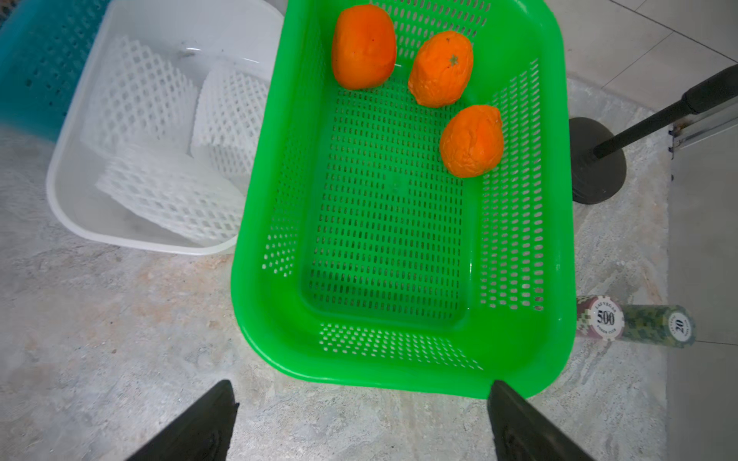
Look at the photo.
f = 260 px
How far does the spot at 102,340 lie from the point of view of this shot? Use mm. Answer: 244 mm
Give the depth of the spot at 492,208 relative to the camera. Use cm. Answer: 29.4 cm
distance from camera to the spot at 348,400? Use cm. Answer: 26.6 cm
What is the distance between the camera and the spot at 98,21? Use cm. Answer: 25.0 cm
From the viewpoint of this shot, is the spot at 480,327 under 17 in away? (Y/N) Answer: Y
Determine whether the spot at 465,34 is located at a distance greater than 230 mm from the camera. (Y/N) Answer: Y
